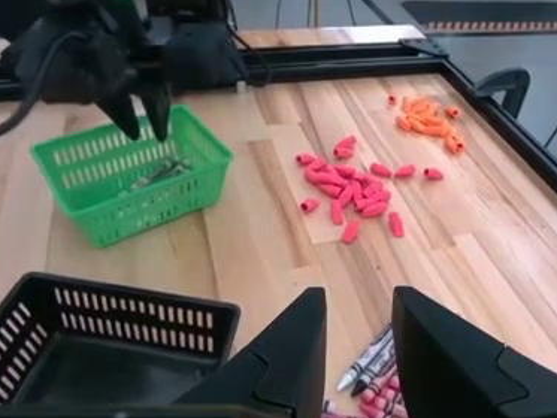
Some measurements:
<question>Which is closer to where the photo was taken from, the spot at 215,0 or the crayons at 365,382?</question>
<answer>crayons at 365,382</answer>
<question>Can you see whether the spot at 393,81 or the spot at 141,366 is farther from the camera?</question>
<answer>spot at 393,81</answer>
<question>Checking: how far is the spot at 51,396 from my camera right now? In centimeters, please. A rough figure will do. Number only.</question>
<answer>34</answer>
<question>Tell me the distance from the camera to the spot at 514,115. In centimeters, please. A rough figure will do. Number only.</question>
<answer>68</answer>
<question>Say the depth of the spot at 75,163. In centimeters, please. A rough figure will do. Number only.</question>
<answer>48</answer>
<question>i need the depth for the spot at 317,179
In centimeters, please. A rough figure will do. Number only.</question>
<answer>51</answer>
